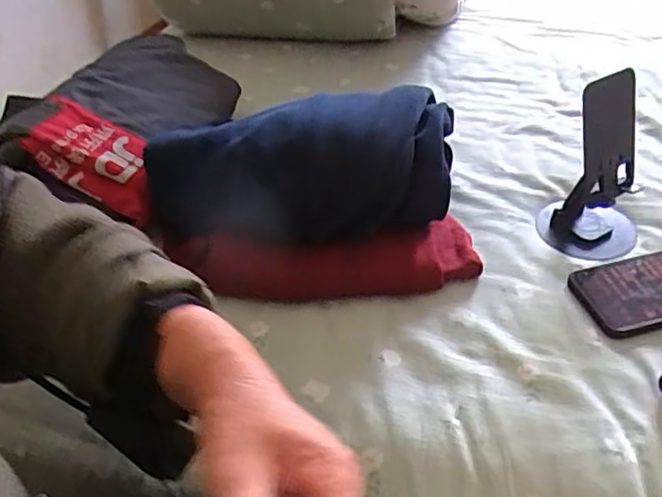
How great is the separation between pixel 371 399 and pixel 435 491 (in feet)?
0.265

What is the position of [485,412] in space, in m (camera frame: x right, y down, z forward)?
(0.115, 0.122, 0.462)

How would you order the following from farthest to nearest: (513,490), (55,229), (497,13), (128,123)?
(497,13) > (128,123) > (513,490) > (55,229)

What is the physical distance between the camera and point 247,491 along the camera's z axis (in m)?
0.257

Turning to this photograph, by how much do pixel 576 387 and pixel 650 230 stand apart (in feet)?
0.757

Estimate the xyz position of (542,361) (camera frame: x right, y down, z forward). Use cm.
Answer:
(17.1, 9.1, 50.0)

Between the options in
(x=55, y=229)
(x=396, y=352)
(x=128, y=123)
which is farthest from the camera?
(x=128, y=123)

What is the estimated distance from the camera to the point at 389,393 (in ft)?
1.574

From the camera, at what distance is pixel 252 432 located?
279 mm

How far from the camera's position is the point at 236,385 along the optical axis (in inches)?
11.91

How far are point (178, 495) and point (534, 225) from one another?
42.0 centimetres

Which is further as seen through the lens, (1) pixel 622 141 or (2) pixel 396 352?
(1) pixel 622 141

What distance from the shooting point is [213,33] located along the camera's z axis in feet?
3.256

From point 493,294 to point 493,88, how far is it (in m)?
0.431

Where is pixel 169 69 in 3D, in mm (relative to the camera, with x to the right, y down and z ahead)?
(-192, -212, 736)

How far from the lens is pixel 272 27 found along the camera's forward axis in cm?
99.9

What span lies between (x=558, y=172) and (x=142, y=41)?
0.522 m

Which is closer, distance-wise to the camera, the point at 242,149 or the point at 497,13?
the point at 242,149

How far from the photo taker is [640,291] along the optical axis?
55.0 centimetres

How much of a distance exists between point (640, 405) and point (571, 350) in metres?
0.064

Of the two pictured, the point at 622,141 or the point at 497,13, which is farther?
the point at 497,13

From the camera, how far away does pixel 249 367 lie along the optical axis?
1.035 ft

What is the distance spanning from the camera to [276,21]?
99.0cm
